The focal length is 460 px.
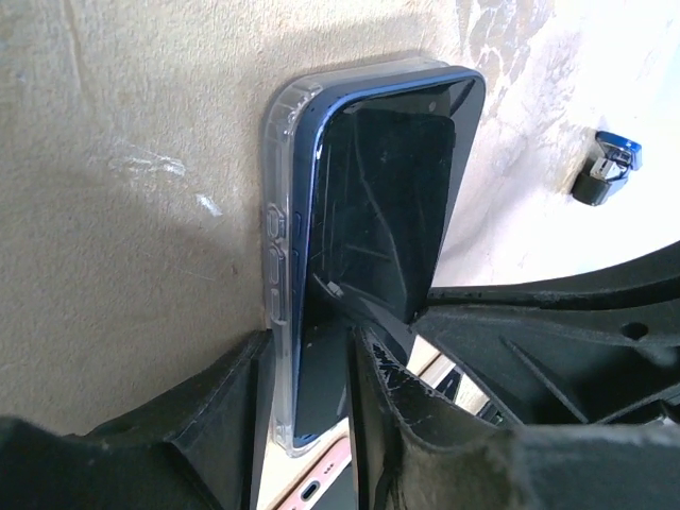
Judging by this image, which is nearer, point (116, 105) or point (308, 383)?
point (116, 105)

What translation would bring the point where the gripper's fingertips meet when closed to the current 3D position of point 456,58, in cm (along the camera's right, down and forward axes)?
(5.3, -10.0, 2.4)

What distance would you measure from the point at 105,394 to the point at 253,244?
0.053 metres

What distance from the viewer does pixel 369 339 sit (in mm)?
127

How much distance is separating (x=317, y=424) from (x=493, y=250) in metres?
0.190

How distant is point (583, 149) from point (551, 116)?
133 millimetres

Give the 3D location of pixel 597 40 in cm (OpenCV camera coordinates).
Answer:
(16.9, -14.0, 29.9)

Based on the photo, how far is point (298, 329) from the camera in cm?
14.2

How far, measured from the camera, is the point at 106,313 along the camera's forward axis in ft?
0.334

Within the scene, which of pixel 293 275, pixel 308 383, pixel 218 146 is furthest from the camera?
pixel 308 383

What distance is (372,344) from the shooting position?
12.3cm

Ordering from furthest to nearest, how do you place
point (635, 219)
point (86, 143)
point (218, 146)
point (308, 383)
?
point (635, 219), point (308, 383), point (218, 146), point (86, 143)

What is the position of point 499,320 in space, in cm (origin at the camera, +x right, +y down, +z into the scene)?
(6.3, 2.6, 18.0)

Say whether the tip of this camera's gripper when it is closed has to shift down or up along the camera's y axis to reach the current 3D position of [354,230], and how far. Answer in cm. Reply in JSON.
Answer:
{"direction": "up", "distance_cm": 3.4}

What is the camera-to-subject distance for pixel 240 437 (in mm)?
97

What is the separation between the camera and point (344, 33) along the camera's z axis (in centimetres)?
12.3

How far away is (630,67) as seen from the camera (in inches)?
16.12

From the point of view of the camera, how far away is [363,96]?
11.1 centimetres

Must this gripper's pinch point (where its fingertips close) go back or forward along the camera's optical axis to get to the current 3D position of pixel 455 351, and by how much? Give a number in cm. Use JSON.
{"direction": "forward", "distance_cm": 4.6}

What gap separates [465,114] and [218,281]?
90mm

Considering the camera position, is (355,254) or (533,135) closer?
(355,254)

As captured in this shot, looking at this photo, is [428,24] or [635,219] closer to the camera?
[428,24]

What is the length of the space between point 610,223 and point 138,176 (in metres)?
0.759

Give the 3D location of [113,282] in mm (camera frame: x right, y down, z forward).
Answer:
(-50, 6, 100)

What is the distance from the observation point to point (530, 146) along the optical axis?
28.3 centimetres

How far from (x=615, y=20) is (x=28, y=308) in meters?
0.376

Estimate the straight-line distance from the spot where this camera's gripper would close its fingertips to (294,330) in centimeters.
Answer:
0.8
